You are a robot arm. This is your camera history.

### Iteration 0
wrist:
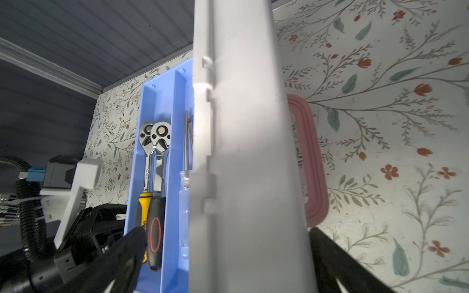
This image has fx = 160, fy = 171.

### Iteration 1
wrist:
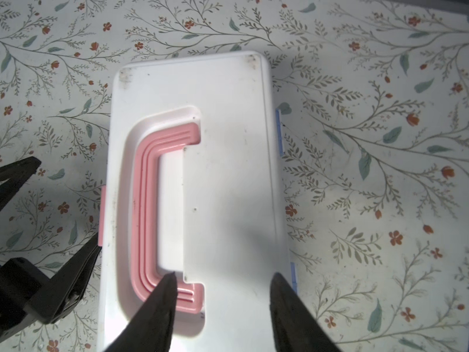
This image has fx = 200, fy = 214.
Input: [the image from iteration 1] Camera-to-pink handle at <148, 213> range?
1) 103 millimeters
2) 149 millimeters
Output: 2)
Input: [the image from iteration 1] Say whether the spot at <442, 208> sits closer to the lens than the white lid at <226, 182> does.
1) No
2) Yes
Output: 1)
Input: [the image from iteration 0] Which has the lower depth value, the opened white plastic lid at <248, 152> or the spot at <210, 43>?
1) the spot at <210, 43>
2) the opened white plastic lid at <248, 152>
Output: 2)
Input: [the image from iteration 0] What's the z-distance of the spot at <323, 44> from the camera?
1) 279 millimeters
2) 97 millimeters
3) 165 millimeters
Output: 1)
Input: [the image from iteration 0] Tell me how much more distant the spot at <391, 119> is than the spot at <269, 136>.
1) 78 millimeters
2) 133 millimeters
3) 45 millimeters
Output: 2)
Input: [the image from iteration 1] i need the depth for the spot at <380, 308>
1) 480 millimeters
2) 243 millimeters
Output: 2)
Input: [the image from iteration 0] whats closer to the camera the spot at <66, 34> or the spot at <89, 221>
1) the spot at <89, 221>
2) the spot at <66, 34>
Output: 1)
